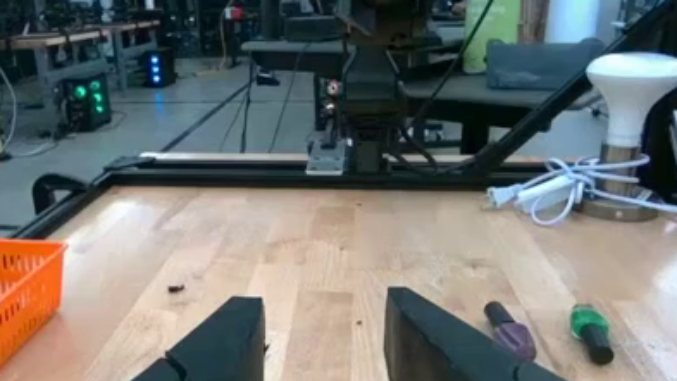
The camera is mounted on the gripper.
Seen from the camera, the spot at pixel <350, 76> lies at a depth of 0.71m.
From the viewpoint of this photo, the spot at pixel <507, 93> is 1.10m away.
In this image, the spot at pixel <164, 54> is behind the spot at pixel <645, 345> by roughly 4.03m.
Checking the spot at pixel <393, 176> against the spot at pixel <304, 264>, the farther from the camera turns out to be the spot at pixel <393, 176>.
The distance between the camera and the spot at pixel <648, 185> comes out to 0.73m.
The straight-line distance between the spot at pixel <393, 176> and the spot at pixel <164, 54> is 4.14m.
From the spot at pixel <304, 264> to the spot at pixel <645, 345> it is 0.29m.
